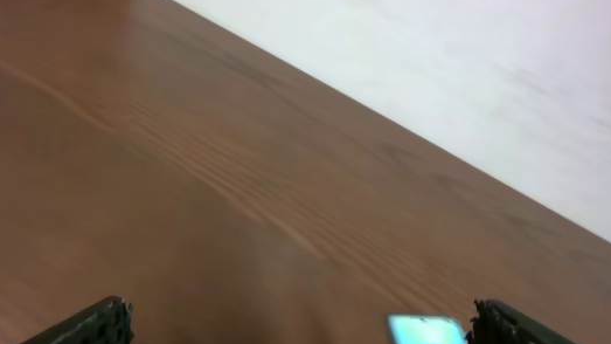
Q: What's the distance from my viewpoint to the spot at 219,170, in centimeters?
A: roughly 37cm
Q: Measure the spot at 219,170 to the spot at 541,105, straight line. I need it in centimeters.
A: roughly 46cm
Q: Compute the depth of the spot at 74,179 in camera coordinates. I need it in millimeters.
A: roughly 292mm
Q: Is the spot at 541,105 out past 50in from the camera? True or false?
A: false
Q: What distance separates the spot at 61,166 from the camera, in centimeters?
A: roughly 30cm
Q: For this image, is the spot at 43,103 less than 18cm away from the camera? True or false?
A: false
